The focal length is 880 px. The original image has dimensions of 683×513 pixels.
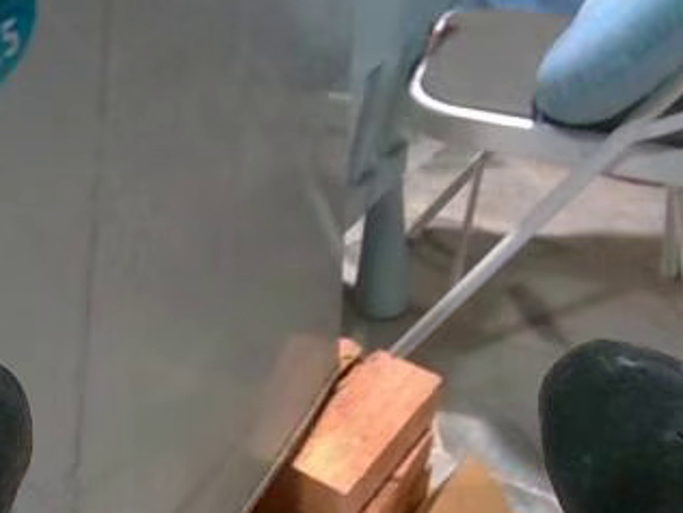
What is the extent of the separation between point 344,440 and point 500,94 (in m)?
0.44

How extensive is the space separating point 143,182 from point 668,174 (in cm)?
69.7

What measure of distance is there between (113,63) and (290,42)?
20.4 cm

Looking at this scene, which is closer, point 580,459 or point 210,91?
point 580,459

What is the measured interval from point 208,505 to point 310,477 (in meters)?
0.17

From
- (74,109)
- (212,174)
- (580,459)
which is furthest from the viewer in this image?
(212,174)

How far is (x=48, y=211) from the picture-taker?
41.0 centimetres

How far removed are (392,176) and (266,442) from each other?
54.0cm

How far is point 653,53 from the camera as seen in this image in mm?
882

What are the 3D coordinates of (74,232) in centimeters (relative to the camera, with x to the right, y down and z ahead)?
(-13.4, -1.2, 43.1)

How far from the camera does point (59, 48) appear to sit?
1.283ft

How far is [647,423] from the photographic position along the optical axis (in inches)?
3.30

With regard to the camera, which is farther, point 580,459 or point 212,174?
point 212,174

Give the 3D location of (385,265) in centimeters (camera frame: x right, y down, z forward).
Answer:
(6.2, 1.4, 131.1)

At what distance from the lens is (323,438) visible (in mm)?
863

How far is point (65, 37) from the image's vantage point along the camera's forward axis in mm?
393

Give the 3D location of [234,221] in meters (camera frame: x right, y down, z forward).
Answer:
(-0.073, -0.023, 0.591)

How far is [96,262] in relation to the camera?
45.3 cm

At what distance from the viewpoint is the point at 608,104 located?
937mm

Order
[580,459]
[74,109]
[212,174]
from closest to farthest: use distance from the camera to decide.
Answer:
[580,459] → [74,109] → [212,174]

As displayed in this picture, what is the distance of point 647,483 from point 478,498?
946 mm

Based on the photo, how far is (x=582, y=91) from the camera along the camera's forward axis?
0.93 meters

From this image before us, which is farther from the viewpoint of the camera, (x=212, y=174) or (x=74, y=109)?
(x=212, y=174)
